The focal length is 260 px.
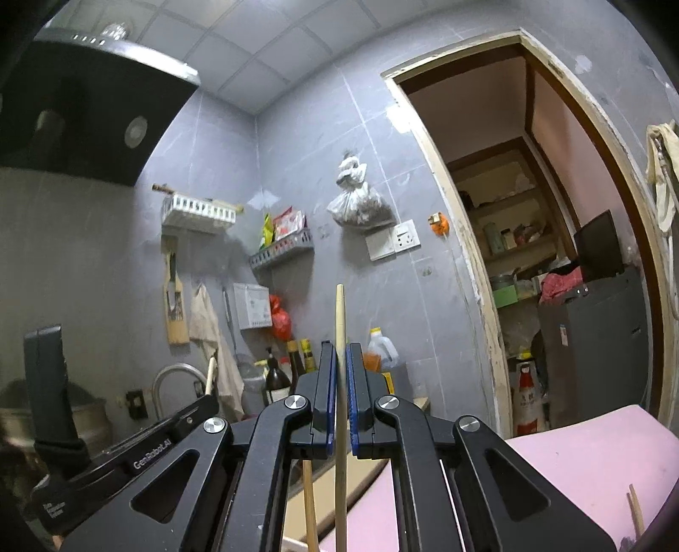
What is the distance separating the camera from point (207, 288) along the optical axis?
806 mm

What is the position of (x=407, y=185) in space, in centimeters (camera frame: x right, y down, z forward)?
(23.0, -31.8, 78.7)

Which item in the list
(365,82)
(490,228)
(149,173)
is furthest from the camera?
(490,228)

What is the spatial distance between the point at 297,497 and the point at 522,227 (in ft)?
6.886

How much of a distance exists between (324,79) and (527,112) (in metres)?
1.415

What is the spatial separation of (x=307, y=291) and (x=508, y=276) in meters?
1.478

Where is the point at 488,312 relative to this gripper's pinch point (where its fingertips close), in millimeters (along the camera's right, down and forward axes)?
(429, 44, 519)

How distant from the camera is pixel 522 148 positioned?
1488 millimetres

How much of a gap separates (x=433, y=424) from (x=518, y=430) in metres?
1.807

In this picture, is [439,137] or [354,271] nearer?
[354,271]

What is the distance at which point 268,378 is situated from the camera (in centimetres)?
78.6

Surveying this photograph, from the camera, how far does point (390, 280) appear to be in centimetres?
80.5

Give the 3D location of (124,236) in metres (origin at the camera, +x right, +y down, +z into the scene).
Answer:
(-0.635, -0.142, 0.581)

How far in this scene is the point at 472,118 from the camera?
1556 mm

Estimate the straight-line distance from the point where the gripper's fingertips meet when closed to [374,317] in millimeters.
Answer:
711

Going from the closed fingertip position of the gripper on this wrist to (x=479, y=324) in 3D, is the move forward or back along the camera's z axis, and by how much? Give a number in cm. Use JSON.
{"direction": "forward", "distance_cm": 52.8}

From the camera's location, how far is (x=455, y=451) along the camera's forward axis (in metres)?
0.060

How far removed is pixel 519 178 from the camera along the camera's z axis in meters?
1.562

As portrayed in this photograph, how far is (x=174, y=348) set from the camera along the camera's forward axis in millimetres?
641

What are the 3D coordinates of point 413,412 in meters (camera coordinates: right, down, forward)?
(0.025, 0.041, 0.075)

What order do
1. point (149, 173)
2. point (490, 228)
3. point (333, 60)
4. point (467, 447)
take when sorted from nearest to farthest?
point (467, 447), point (149, 173), point (333, 60), point (490, 228)

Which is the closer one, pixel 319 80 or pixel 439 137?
pixel 319 80

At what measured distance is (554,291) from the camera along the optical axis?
1233 mm

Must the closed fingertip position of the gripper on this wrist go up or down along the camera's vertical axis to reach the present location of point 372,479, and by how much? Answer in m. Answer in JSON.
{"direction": "down", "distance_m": 0.300}

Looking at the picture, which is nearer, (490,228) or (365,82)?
(365,82)

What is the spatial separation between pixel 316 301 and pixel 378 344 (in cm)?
30.9

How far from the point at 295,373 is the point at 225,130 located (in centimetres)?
116.0
